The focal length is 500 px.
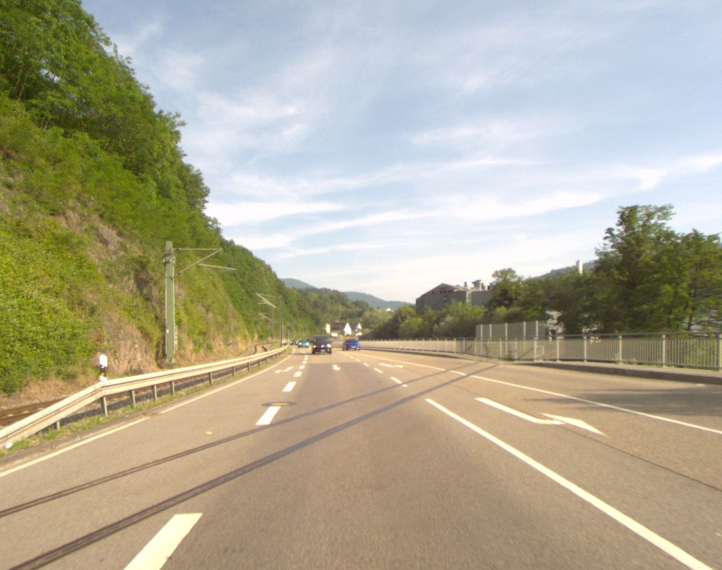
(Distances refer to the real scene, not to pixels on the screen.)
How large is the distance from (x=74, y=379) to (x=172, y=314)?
37.3 ft

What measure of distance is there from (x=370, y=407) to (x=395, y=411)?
33.9 inches

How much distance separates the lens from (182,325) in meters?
34.1

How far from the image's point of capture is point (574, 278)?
6844 centimetres

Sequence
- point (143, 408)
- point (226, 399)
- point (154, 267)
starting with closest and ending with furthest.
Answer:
point (143, 408)
point (226, 399)
point (154, 267)

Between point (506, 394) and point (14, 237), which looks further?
point (14, 237)

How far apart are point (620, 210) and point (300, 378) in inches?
2328

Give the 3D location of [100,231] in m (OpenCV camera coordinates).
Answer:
(-15.64, -3.05, 30.49)

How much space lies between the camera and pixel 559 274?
73179 millimetres

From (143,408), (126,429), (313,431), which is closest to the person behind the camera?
(313,431)

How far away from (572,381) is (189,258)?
4519cm

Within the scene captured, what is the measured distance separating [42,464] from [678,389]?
13520 mm

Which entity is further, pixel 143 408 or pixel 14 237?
pixel 14 237

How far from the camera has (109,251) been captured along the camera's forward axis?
99.8 ft

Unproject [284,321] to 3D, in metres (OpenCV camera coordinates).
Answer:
(-10.53, 5.36, 68.89)

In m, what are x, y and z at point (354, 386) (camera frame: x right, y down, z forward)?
(-0.22, 3.44, 16.50)

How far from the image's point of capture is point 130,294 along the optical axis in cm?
3095

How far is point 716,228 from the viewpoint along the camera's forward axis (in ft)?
196

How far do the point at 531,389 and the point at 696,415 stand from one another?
4981 mm

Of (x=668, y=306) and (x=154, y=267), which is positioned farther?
(x=668, y=306)

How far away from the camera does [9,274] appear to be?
20737 mm

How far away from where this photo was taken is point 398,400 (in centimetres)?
1244

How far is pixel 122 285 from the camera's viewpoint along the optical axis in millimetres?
30381
